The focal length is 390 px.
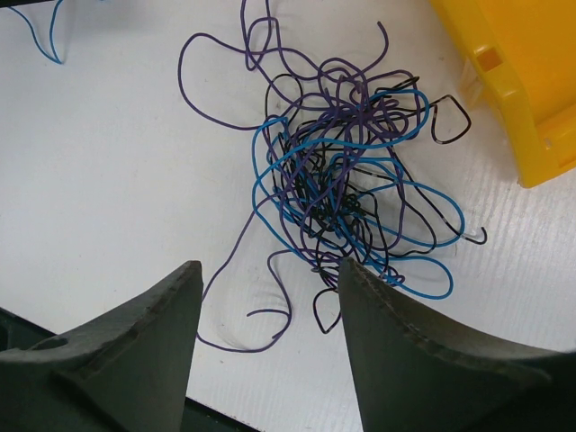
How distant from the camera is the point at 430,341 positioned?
72mm

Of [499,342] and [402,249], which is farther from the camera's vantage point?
[402,249]

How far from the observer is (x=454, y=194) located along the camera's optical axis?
23.0 centimetres

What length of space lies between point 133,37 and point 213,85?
8.2 cm

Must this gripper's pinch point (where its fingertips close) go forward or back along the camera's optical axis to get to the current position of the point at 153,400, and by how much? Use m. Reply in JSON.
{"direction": "back", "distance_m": 0.062}

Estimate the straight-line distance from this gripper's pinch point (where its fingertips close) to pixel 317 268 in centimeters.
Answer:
9.8

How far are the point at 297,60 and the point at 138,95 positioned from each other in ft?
0.428

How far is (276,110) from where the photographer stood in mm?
262

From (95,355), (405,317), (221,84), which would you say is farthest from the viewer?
(221,84)

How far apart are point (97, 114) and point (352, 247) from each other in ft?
0.764

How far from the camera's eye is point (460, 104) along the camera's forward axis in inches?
8.80

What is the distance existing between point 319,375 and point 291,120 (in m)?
0.176

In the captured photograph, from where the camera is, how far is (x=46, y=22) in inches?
12.69

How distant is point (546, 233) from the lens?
0.217 metres

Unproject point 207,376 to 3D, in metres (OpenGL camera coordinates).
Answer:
(-0.063, -0.126, -0.301)

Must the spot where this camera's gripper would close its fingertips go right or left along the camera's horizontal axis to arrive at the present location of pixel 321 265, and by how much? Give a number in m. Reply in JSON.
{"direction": "right", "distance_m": 0.029}

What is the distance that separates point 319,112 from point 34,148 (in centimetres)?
26.4

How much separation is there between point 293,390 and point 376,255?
11.7cm

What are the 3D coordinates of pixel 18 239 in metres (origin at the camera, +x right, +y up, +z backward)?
(-0.258, -0.023, -0.359)

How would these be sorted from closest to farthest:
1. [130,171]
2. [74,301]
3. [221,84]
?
[221,84] < [130,171] < [74,301]

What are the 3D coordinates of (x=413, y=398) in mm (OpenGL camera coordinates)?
(23, -34, -72)

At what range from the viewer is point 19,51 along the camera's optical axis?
0.336 m

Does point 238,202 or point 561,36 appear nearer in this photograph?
point 561,36

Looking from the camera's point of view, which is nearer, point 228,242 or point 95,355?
point 95,355

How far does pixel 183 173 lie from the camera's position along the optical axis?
0.954ft

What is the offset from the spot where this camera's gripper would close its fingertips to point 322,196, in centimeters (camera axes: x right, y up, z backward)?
(2.7, 3.0, -7.7)

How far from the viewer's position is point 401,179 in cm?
23.2
